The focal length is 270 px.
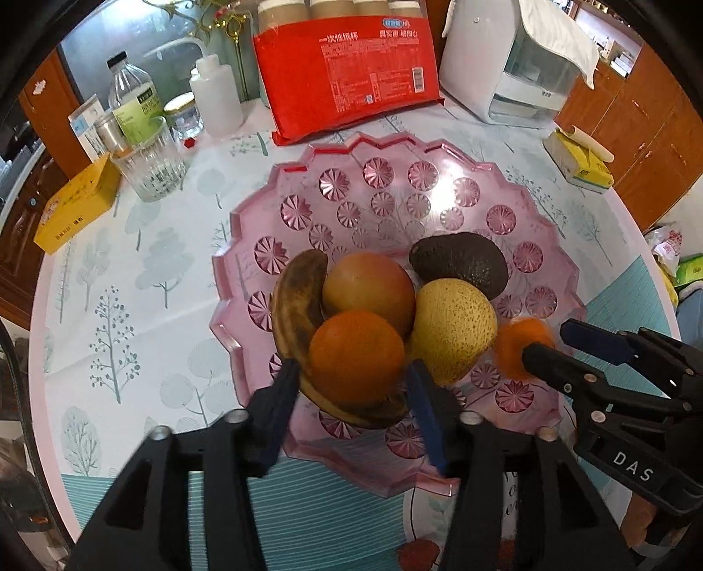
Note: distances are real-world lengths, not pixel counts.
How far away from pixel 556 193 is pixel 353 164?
0.33m

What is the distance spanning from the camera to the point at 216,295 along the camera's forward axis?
0.724ft

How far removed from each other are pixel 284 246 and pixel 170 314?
13.0 cm

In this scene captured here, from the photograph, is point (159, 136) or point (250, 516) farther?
point (159, 136)

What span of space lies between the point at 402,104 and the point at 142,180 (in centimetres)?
36.3

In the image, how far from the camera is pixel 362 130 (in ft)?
1.05

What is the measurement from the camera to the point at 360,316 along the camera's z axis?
12.4cm

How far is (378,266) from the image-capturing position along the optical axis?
0.528 feet

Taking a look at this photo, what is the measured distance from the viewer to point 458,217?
23.3cm

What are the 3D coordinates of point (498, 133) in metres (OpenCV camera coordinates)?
(0.257, -0.284, 0.350)

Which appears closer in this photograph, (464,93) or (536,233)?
(536,233)

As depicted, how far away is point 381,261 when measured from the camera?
0.543ft

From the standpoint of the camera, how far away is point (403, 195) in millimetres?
236

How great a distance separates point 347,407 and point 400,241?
16.3cm

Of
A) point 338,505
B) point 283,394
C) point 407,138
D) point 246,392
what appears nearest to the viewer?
point 283,394

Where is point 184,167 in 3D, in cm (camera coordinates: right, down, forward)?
(-22.2, -17.6, 28.4)

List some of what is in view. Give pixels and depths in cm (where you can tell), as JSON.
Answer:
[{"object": "pink glass bowl", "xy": [246, 220]}, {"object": "yellow pear", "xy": [453, 325], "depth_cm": 14.3}, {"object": "yellow box", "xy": [75, 207]}, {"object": "dark avocado", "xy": [462, 264], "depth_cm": 18.2}, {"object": "orange", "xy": [356, 356], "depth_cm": 11.5}, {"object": "reddish round fruit", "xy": [369, 290], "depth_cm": 15.2}]

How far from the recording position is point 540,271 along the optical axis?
191 millimetres
